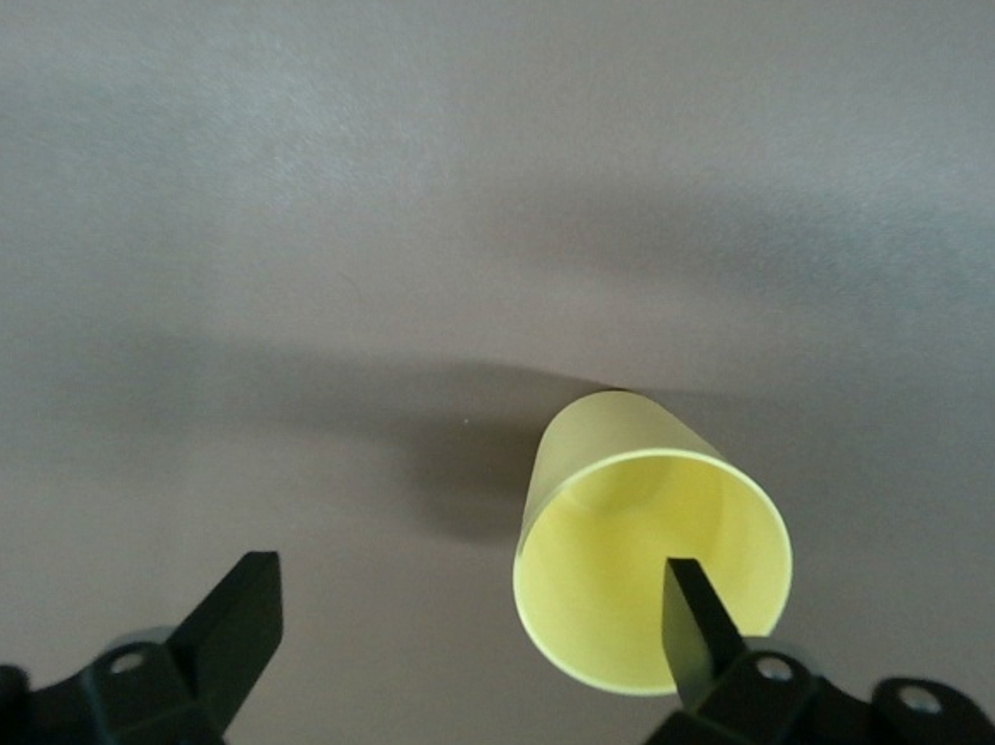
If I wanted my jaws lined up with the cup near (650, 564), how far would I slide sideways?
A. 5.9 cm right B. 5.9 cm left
A. 5.9 cm right
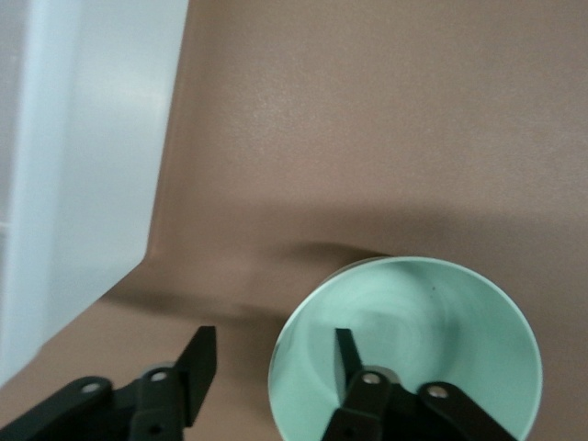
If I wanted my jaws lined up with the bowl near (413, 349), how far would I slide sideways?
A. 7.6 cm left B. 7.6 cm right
B. 7.6 cm right
